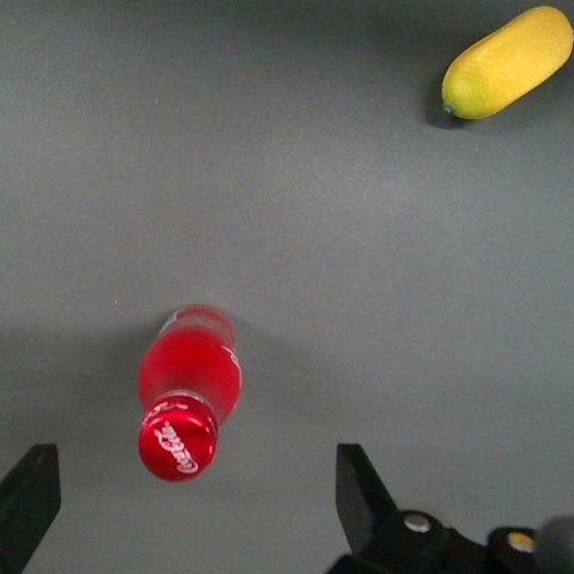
How far is the fingertip position from the bottle? I need it in millimetres.

50 mm.

